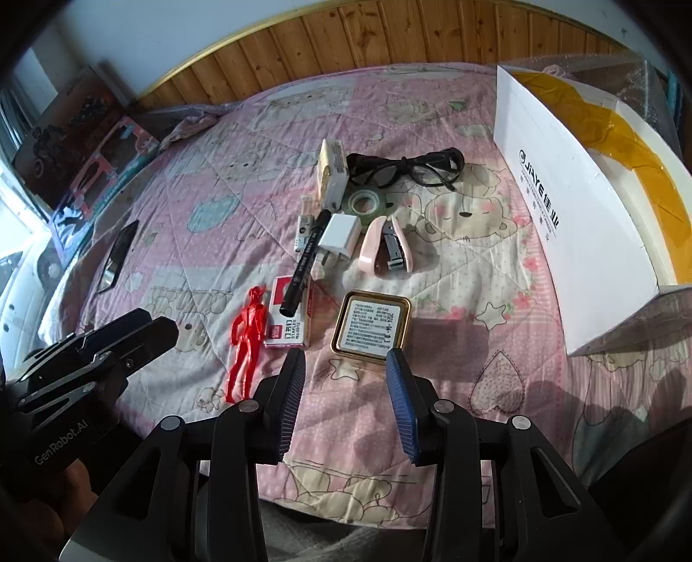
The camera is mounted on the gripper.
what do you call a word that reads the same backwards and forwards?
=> a palindrome
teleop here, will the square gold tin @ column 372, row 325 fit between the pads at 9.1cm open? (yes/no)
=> Yes.
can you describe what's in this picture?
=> a black gripper is reaching toward a bunch of small items on a pink patterned bed cover, including a red figurine, a pen, a gold-rimmed tin, a stapler and glasses, with an open white box on the right.
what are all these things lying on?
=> a bed with a pink patterned cover
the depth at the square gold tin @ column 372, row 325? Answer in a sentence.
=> I'd say 17.0cm.
